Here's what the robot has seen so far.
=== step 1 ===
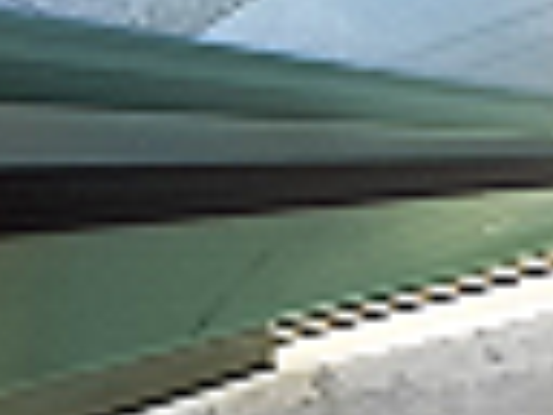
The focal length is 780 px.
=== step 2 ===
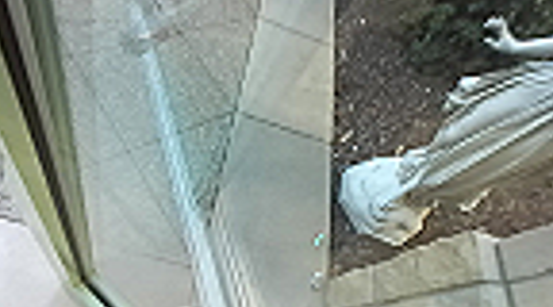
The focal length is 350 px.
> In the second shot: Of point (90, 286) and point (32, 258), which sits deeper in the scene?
Point (32, 258).
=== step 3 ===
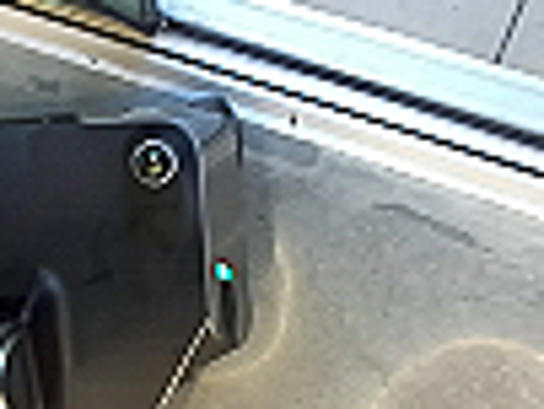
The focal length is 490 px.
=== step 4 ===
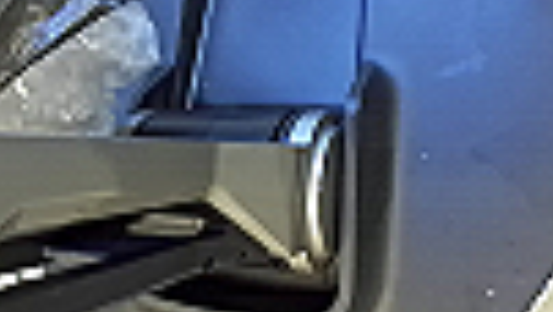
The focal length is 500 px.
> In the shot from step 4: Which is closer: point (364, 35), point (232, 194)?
Point (232, 194).
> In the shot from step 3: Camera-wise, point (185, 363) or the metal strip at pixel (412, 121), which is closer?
Point (185, 363).
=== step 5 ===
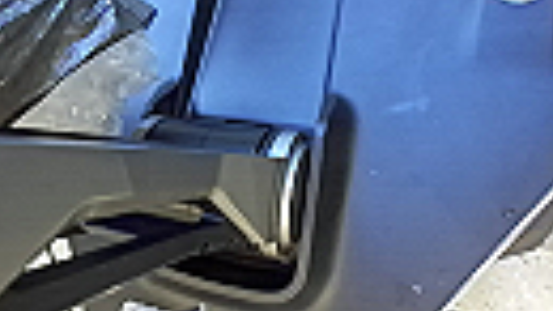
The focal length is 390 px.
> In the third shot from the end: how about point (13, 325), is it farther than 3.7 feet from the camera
No.
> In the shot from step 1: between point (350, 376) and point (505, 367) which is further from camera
Point (350, 376).
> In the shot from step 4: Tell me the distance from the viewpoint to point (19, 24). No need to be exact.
Roughly 1 foot.
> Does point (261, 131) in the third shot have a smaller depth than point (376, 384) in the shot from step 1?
Yes.
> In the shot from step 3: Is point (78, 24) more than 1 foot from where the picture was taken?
Yes.
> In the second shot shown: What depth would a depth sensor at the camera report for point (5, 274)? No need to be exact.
Roughly 4 feet.
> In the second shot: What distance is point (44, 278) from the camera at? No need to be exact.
Roughly 4 feet.
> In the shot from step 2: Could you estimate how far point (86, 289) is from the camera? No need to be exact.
Roughly 4 feet.
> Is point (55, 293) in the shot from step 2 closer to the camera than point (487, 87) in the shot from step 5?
No.
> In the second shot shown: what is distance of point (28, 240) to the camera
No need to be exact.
Roughly 4 feet.
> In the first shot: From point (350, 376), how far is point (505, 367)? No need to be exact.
Roughly 1 foot.
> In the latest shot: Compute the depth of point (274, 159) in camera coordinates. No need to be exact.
Roughly 1 foot.
